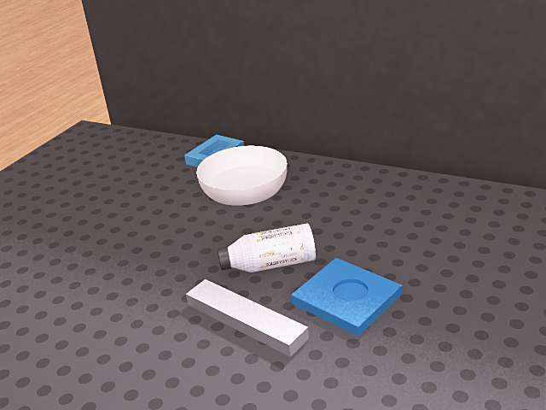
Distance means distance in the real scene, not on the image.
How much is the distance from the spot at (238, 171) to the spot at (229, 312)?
37.7 cm
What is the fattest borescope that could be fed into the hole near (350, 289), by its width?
4.3 cm
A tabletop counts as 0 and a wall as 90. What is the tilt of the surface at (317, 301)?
1 deg
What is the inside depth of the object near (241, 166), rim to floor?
3.3 cm
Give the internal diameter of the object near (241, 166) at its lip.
14.2 cm
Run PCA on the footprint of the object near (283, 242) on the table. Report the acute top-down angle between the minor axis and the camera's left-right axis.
82 deg
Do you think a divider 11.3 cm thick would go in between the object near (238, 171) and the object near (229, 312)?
yes
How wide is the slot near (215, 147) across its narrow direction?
3.1 cm
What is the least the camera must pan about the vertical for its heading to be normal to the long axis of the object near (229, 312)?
39 deg
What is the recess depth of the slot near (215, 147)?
1.4 cm
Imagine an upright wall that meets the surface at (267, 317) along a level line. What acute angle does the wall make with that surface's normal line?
0 deg
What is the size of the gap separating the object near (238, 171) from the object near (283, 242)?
12.7 cm
